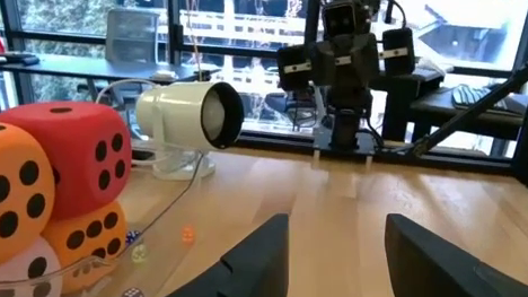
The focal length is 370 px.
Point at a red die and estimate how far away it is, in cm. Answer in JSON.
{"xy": [79, 130], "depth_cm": 29.3}
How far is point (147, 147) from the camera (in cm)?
58.8
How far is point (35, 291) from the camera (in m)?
0.278
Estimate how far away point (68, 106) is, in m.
0.325
